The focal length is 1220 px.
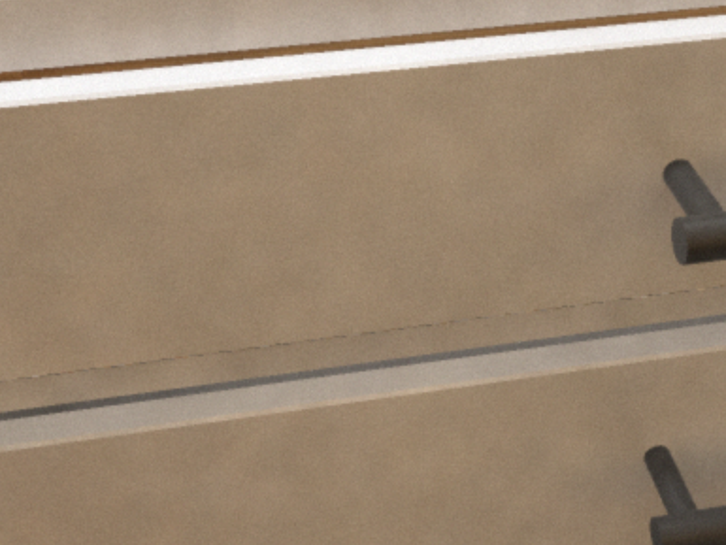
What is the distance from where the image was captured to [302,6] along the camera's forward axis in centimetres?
27.5

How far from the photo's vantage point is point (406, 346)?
0.331 meters

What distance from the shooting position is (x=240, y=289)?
301 mm

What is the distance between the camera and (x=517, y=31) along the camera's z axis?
0.463 meters

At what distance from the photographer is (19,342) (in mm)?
302

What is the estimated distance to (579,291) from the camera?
31.3cm

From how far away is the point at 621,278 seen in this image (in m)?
0.312

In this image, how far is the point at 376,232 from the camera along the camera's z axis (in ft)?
0.971
